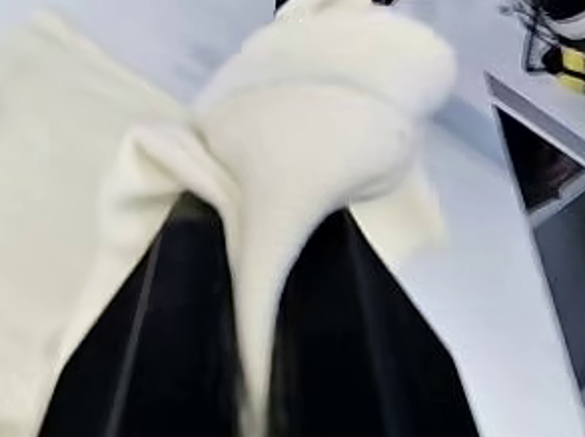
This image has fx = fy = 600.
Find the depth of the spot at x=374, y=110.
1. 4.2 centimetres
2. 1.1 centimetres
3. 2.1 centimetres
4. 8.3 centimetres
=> 4.
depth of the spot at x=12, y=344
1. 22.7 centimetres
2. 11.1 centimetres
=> 1.
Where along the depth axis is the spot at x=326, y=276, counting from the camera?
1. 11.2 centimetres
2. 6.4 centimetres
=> 2.
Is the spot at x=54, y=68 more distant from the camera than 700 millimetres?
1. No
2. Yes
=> 1.
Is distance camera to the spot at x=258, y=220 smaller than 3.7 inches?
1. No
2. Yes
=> 2.
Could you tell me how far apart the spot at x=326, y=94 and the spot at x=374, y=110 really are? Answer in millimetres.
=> 8 millimetres
